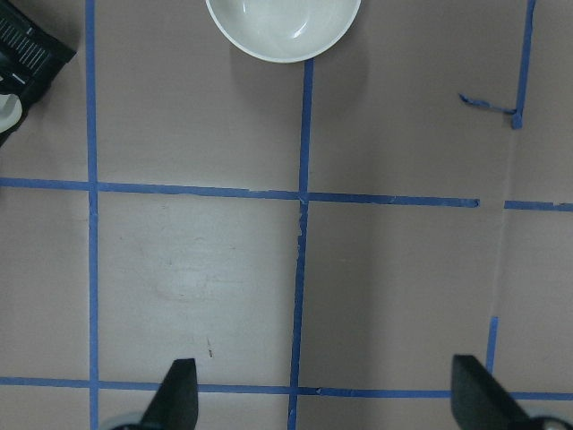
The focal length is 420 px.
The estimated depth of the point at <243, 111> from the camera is 46 centimetres.
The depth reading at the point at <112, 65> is 45 centimetres.
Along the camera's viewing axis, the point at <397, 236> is 49 centimetres out.
